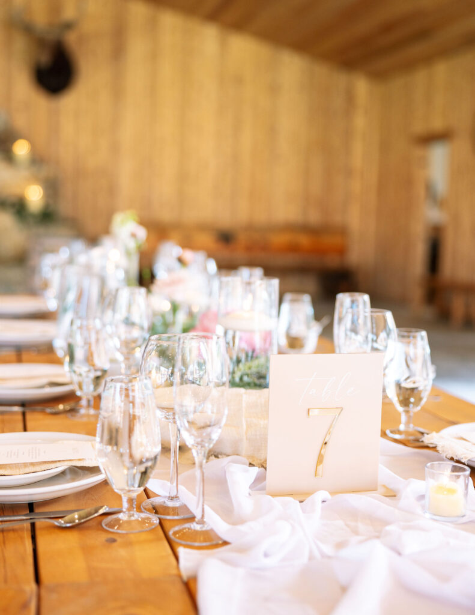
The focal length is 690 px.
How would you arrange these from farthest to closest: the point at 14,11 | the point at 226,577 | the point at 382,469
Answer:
the point at 14,11 > the point at 382,469 > the point at 226,577

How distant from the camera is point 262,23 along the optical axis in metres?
8.32

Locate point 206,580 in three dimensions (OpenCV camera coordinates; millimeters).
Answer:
(-28, 246, 617)

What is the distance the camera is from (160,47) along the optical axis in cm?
854

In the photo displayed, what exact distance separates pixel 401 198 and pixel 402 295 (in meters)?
1.34

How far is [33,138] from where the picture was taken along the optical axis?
8.11m

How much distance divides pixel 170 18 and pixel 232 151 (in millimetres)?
1805

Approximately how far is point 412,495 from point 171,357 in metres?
0.33

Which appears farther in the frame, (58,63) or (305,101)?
(305,101)

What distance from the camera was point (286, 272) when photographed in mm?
9828

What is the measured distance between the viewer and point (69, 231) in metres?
7.80

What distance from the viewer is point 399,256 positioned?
374 inches

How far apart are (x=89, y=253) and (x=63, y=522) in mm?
1983

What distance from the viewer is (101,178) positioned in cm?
848

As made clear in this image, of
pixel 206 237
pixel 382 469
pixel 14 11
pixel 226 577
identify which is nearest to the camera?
pixel 226 577

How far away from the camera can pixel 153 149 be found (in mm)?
8680

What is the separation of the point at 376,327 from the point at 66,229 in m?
7.08

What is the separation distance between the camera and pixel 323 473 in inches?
32.9

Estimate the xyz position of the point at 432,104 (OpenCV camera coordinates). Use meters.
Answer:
(2.43, -2.53, 8.54)

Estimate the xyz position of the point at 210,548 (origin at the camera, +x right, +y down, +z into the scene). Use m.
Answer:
(-0.03, 0.25, 0.70)

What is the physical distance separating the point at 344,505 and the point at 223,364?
8.7 inches

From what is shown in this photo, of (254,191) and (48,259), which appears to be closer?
(48,259)

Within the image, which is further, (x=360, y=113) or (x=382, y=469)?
(x=360, y=113)
